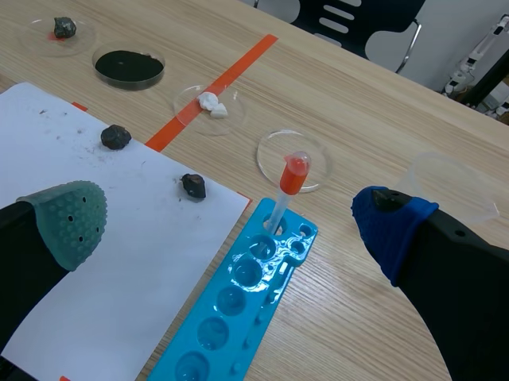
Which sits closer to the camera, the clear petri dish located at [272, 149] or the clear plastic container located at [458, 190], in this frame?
The clear plastic container.
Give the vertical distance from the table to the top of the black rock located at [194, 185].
About 2.1 centimeters.
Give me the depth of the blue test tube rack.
About 18.9 centimeters.
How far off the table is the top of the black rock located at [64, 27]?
About 2.2 centimeters.
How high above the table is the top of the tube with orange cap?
About 15.9 centimeters.
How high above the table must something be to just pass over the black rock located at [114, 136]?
About 2.2 centimeters.
